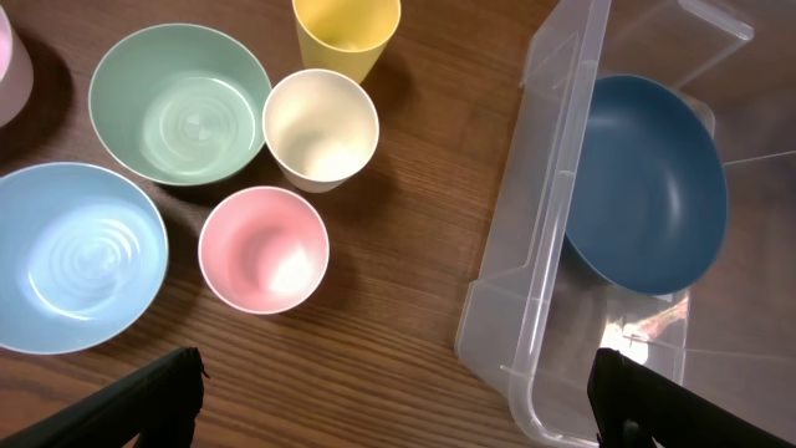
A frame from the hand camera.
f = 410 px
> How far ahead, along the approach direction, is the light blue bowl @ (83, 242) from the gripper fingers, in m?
0.19 metres
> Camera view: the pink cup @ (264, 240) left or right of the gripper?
Left
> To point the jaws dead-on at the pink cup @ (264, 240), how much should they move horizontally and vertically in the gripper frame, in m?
0.10 metres to the left / 0.08 metres down
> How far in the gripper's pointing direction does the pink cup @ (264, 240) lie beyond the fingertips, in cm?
21 centimetres
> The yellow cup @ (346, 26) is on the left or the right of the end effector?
Left
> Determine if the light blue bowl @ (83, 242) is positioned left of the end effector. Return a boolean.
True
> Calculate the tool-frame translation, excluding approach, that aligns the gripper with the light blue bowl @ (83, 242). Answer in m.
0.23 metres to the left / 0.07 metres down
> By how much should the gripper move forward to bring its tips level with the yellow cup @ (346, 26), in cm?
32 centimetres
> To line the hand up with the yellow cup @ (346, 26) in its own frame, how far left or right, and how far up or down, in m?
0.05 metres to the left / 0.07 metres up
